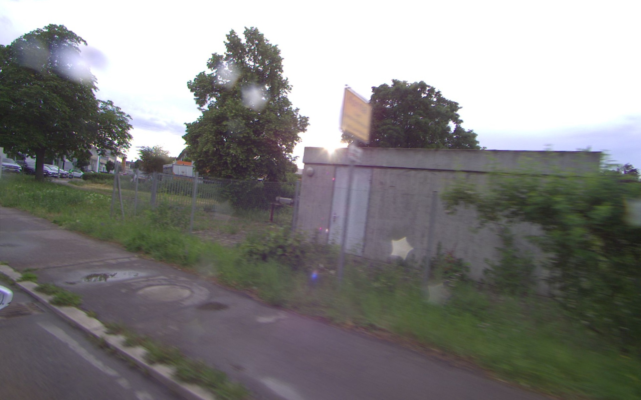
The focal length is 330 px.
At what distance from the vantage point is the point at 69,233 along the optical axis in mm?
7655

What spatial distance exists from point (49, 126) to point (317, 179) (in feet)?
69.0

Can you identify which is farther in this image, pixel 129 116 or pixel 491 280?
pixel 129 116

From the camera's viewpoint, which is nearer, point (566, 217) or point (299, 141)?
point (566, 217)

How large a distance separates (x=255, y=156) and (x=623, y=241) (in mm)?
18357

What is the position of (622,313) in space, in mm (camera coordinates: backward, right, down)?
(-4031, 3674, 1236)

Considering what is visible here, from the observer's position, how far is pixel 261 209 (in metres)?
22.9

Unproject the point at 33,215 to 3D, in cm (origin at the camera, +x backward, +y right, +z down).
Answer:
(-948, -829, 19)

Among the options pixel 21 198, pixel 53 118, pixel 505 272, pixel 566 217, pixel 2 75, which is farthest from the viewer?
pixel 2 75

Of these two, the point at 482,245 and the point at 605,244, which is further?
the point at 482,245

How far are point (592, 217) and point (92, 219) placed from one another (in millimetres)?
10437

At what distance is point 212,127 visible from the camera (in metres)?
19.8

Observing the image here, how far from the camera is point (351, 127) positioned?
4.93 meters

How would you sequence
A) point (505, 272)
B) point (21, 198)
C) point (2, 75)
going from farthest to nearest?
point (2, 75), point (21, 198), point (505, 272)

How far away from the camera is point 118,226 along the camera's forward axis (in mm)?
8137

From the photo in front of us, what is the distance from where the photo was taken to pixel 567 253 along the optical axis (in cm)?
425

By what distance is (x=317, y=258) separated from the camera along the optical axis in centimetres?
648

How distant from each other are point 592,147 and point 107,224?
1117 centimetres

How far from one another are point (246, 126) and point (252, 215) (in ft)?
17.5

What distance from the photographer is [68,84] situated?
21.2 m

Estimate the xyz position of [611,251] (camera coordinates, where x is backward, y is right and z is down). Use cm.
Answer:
(-417, 366, 52)

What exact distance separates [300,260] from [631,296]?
15.4 feet

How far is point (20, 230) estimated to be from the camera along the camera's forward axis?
7.39m
